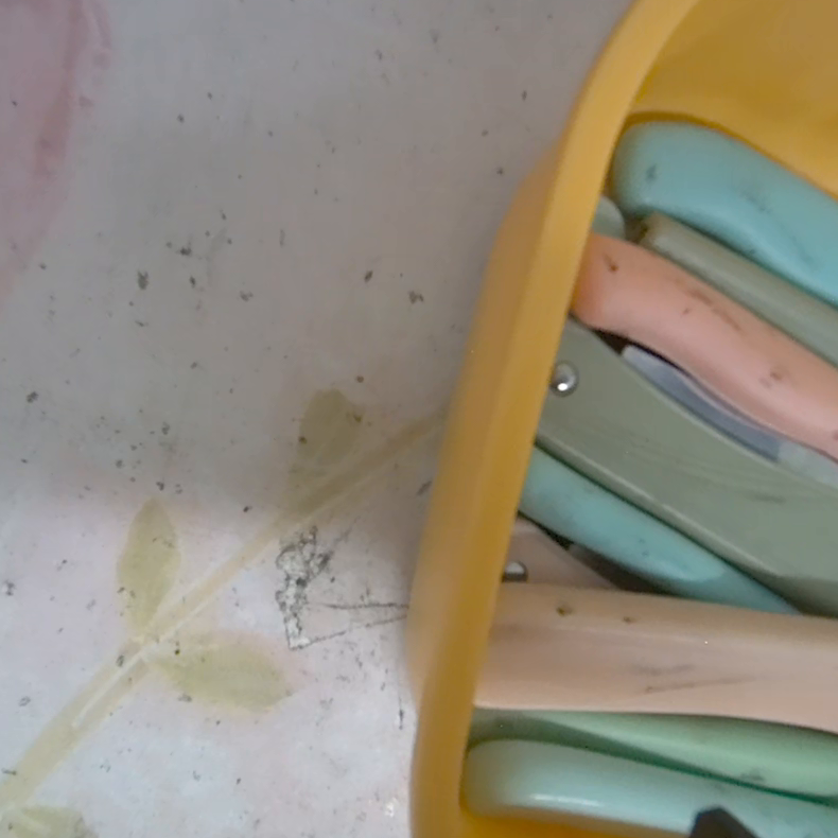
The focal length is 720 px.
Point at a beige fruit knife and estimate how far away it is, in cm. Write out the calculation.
Location: (585, 646)
Opposite edges: (720, 715), (730, 607)
Apparent span = √((730 − 720)² + (715 − 607)²) = 108 px
Real span ≈ 1.9 cm
Depth = focal length × real span / apparent span = 720 × 1.9 / 108 = 12.7 cm
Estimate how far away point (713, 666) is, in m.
0.126
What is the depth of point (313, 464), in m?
0.152
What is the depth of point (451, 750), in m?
0.090
